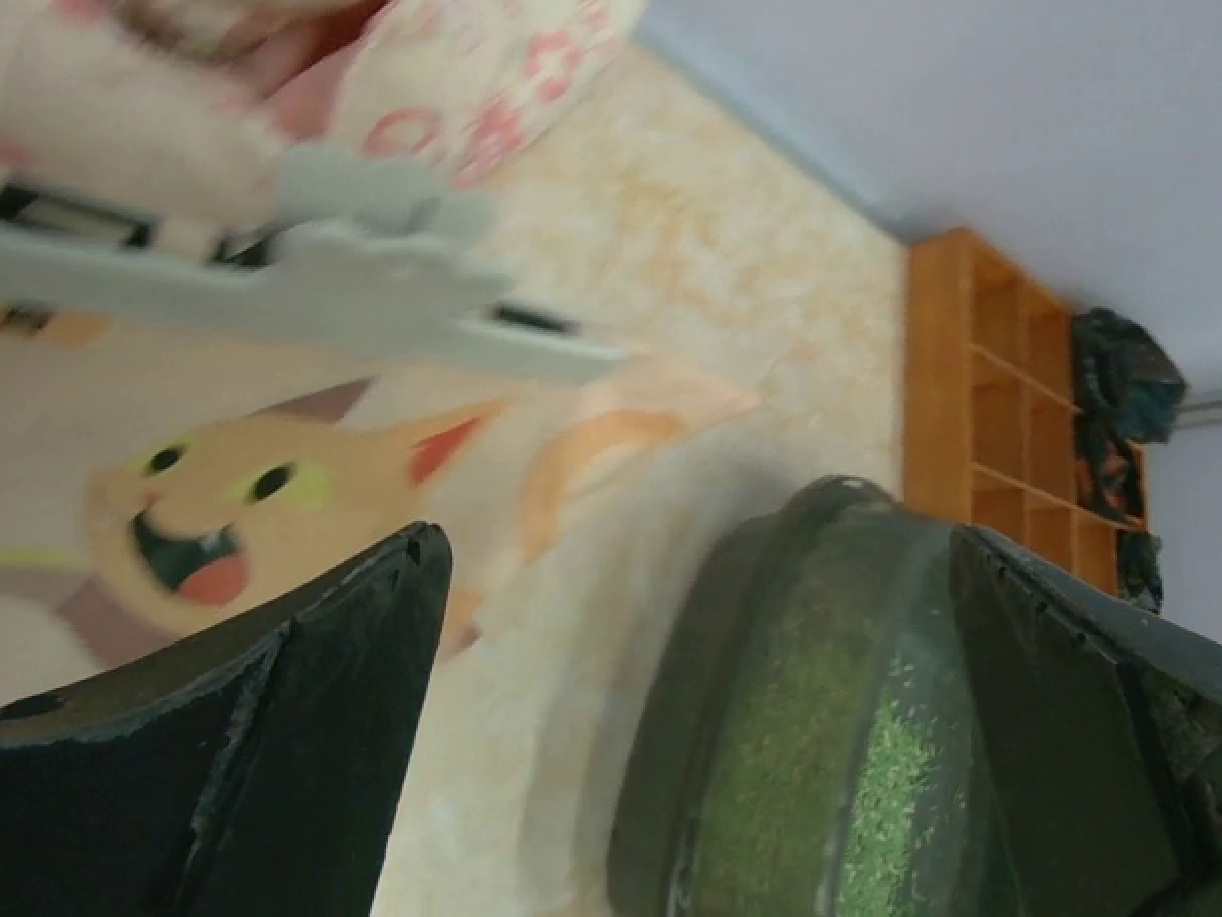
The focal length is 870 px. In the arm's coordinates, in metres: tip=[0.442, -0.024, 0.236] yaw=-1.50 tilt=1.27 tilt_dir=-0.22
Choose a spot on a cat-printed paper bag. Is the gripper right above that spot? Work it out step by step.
Cat-printed paper bag: at (103, 479)
Going straight down, the gripper lands at: (272, 615)
Offset right in the image ~ -0.073 m
Offset up in the image ~ 0.018 m
Image right, in the arm's axes = (cos(yaw), sin(yaw)) = (cos(-1.50), sin(-1.50)) = (0.071, -0.997)
Image up, in the arm's axes = (-sin(yaw), cos(yaw)) = (0.997, 0.071)
Move = offset right * image right + offset up * image up = -0.073 * (0.071, -0.997) + 0.018 * (0.997, 0.071) = (0.013, 0.074) m
Goal = tip + move = (0.442, -0.024) + (0.013, 0.074) = (0.455, 0.050) m
Length of the move = sqrt(0.013**2 + 0.074**2) = 0.075 m
Lined up (within 0.02 m)? 0.075 >= 0.02, so no
